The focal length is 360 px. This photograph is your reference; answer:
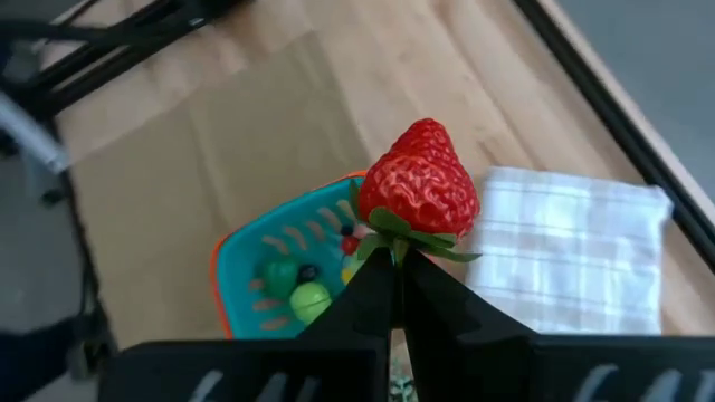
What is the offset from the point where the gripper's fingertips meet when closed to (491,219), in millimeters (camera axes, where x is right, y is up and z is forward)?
(139, -3, 322)

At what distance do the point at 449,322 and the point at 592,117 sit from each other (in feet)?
1.61

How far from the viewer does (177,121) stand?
0.58 metres

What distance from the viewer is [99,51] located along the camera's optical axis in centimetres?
62.9

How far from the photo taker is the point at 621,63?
0.46m

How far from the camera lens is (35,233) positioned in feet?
1.96

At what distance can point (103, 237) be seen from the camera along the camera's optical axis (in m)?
0.57

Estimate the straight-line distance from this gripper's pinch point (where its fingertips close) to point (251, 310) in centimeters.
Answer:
38.0

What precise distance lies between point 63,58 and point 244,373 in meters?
0.84

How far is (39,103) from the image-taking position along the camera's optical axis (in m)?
0.62

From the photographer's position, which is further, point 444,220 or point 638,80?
point 638,80

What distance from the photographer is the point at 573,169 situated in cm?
44.7

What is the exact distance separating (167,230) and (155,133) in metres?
0.17

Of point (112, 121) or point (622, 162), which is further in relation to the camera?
point (112, 121)

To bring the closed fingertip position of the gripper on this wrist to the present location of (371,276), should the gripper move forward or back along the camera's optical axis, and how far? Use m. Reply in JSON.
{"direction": "back", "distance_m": 0.025}

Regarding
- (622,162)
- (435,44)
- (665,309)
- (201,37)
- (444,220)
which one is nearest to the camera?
(444,220)

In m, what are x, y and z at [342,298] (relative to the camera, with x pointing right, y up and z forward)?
(-0.005, -0.020, 0.073)

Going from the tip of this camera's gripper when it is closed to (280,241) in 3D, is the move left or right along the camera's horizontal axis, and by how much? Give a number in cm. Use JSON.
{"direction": "left", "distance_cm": 12.0}

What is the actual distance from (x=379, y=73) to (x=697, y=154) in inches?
15.89

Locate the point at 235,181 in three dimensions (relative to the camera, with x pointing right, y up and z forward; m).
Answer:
(-0.193, 0.029, 0.539)

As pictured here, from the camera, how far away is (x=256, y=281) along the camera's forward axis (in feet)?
1.54

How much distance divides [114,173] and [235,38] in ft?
0.97

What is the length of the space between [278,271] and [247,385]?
43.6 centimetres

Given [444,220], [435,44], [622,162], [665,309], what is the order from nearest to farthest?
1. [444,220]
2. [665,309]
3. [622,162]
4. [435,44]

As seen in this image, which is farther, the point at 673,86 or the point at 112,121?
the point at 112,121

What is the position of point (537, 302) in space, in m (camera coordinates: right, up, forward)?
(0.194, -0.113, 0.407)

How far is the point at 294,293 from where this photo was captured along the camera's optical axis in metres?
0.45
